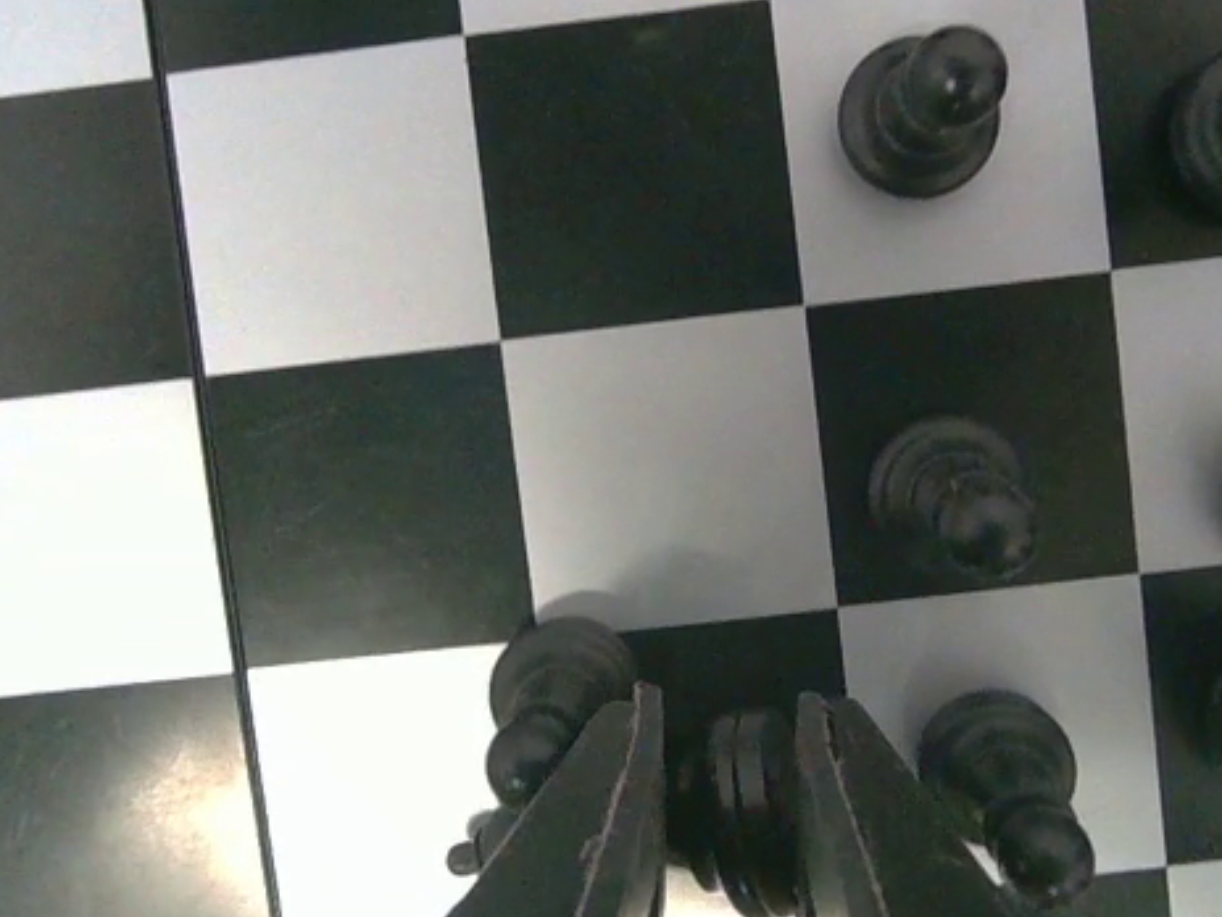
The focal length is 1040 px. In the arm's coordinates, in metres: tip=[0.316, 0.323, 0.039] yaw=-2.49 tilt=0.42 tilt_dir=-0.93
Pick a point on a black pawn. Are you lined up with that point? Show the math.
Black pawn: at (994, 754)
Where the gripper would land: (730, 752)
Error right in the picture ≈ 0.025 m
Error up in the picture ≈ -0.002 m
Picture right, in the arm's axes = (cos(yaw), sin(yaw)) = (cos(-2.49), sin(-2.49)) = (-0.795, -0.606)
Picture up, in the arm's axes = (-sin(yaw), cos(yaw)) = (0.606, -0.795)
Move = error right · picture right + error up · picture up = 0.025 · (-0.795, -0.606) + (-0.002) · (0.606, -0.795) = (-0.021, -0.014) m
New position = tip + move = (0.316, 0.323) + (-0.021, -0.014) = (0.295, 0.309) m
Distance to move = √((-0.021)² + (-0.014)²) = 0.025 m
Lined up (within 0.02 m)? 0.025 ≥ 0.02, so no
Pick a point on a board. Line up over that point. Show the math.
Board: at (385, 272)
Where the gripper would land: (730, 752)
Error right in the picture ≈ -0.035 m
Error up in the picture ≈ 0.046 m
Picture right, in the arm's axes = (cos(yaw), sin(yaw)) = (cos(-2.49), sin(-2.49)) = (-0.795, -0.606)
Picture up, in the arm's axes = (-sin(yaw), cos(yaw)) = (0.606, -0.795)
Move = error right · picture right + error up · picture up = -0.035 · (-0.795, -0.606) + 0.046 · (0.606, -0.795) = (0.056, -0.015) m
New position = tip + move = (0.316, 0.323) + (0.056, -0.015) = (0.372, 0.308) m
Distance to move = √(0.056² + (-0.015)²) = 0.058 m
Lined up to begin with (within 0.02 m)? 0.058 ≥ 0.02, so no
